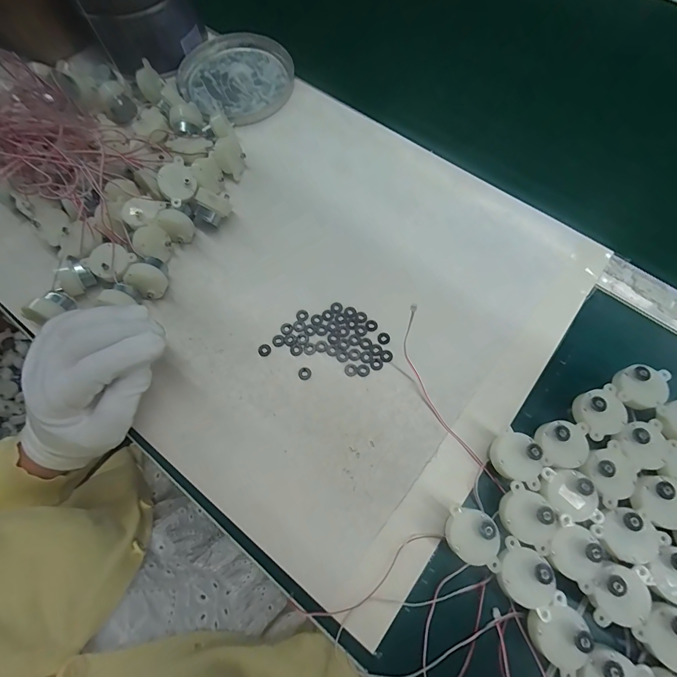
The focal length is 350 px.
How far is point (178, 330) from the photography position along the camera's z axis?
0.30 m

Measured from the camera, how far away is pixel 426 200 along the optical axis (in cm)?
35.5

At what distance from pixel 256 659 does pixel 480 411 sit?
252 millimetres

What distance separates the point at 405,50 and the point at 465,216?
1.935ft

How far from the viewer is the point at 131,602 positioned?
0.22 m

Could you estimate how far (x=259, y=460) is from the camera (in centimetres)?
26.9

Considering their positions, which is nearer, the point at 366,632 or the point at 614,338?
the point at 366,632

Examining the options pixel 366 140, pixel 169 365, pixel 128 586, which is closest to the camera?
pixel 128 586

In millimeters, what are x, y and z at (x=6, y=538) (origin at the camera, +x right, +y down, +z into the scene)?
(-194, 117, 204)

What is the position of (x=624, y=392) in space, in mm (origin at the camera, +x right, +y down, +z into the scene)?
(211, 40, 258)

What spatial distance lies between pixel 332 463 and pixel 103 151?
0.34 metres

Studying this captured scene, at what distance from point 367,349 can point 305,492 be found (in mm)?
121

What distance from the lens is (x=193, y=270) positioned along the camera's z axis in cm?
32.9

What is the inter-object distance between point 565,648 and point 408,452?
141 millimetres

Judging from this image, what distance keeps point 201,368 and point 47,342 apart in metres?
0.10

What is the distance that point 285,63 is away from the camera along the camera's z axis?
1.324 feet

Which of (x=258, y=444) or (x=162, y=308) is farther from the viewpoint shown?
(x=162, y=308)

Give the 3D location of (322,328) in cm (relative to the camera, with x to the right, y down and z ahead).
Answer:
(-1.4, -0.9, 30.5)

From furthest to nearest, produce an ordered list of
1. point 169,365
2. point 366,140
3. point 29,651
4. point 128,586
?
point 366,140 > point 169,365 > point 128,586 > point 29,651

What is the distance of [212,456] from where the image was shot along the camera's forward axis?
271mm

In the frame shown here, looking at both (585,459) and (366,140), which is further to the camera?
(366,140)

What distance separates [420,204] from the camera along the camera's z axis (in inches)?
13.95

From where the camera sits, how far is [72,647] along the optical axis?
179 mm
